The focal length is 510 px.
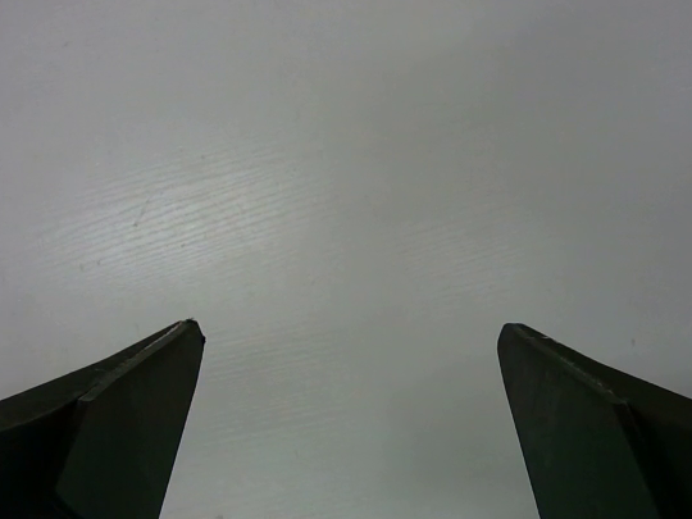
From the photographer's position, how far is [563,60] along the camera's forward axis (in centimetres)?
30.9

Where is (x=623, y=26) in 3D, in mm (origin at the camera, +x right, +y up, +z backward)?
(170, 143, -306)

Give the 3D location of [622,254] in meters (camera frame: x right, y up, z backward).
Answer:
(0.162, 0.003, -0.295)

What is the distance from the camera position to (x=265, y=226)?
1.056ft

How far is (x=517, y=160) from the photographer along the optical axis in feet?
1.007

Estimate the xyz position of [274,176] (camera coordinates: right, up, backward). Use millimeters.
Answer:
(-46, 53, -324)

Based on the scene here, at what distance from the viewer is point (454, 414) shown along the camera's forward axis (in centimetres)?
29.8

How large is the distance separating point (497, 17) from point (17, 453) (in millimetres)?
336

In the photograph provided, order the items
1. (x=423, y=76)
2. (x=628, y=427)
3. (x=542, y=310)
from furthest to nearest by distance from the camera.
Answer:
(x=423, y=76) > (x=542, y=310) > (x=628, y=427)

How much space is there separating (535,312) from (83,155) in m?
0.310

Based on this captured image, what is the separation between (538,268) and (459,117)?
4.11 inches

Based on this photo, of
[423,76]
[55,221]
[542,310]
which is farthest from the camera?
[55,221]

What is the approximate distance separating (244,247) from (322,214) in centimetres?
5.4

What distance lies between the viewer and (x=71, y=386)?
0.094m

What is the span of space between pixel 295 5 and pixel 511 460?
1.037ft

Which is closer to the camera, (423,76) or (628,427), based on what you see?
(628,427)

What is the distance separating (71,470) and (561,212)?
0.942ft

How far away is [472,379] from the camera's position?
299 mm

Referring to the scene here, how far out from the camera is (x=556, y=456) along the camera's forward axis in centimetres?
10.7

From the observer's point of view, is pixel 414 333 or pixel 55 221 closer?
pixel 414 333

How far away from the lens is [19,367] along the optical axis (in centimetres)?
33.3

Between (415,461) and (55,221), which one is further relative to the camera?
(55,221)

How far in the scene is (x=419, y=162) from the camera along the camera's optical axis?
1.030 ft
